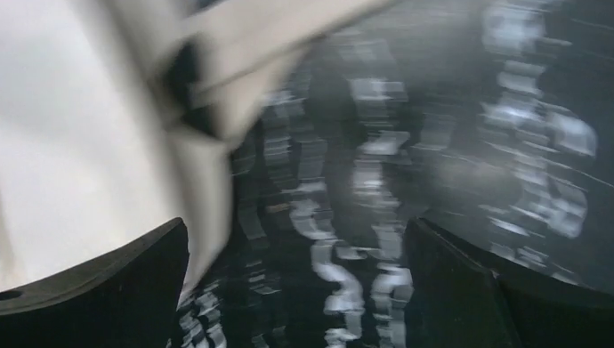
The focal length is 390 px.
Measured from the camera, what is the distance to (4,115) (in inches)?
9.42

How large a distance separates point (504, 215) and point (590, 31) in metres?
0.12

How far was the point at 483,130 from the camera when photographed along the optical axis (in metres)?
0.25

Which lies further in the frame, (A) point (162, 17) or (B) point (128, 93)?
(A) point (162, 17)

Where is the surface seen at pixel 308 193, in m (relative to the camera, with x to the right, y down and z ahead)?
(0.001, 0.014, 0.285)

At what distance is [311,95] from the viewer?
266 mm

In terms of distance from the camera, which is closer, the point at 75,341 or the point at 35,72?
the point at 75,341

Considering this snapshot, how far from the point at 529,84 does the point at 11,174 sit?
33.9 centimetres

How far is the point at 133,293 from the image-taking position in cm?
9.8

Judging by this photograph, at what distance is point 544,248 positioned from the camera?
0.26m

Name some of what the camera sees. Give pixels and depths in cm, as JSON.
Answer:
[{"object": "student bag", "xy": [42, 119], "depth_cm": 23.1}]

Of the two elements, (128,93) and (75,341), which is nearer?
(75,341)

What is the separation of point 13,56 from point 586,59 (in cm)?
33.5

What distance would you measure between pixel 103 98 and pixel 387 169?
18.2 cm

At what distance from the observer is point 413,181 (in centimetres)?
26.6

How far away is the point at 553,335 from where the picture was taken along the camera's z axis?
6.3cm

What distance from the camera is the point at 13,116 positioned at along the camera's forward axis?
0.24 metres

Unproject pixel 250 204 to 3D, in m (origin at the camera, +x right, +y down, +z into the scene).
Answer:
(-0.044, 0.023, 0.297)
